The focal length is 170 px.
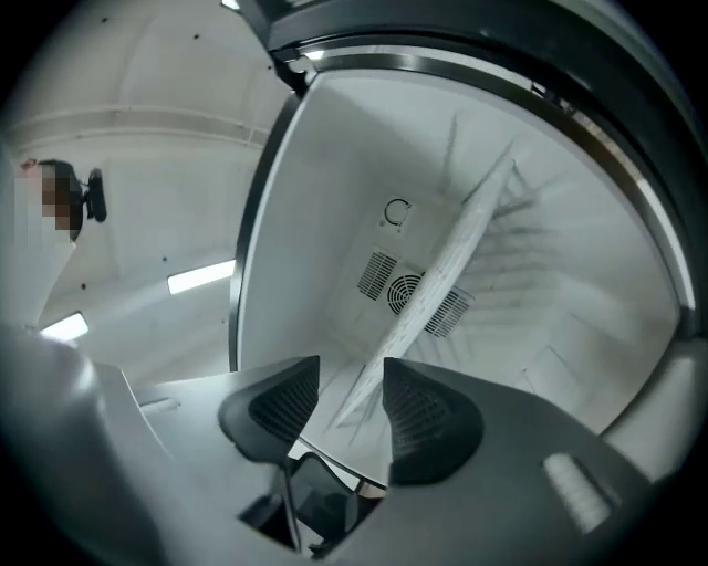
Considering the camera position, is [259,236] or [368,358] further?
[368,358]

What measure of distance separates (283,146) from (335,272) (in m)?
0.22

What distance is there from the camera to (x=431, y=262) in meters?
0.26

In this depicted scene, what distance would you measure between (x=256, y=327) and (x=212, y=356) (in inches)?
117.50

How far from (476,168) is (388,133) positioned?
8.8 cm

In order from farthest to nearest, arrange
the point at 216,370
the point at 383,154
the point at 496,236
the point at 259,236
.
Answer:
the point at 216,370 > the point at 496,236 > the point at 383,154 > the point at 259,236

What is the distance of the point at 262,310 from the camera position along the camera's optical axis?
7.27 inches

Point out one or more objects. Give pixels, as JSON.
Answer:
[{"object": "shelf", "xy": [448, 271]}]

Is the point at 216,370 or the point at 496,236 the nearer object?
the point at 496,236

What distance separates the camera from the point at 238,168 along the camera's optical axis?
165.7 centimetres

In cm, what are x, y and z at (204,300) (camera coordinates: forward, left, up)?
(203.2, 224.1, -32.3)

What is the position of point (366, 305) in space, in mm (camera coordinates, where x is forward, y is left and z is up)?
(323, -28, -53)

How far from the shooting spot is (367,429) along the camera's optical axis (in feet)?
0.67

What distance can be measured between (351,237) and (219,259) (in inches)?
104.16

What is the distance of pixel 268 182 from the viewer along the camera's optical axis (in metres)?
0.12

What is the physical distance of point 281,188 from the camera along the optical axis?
12.6cm

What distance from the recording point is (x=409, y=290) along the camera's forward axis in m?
0.28

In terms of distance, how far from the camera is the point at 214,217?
171.9 cm
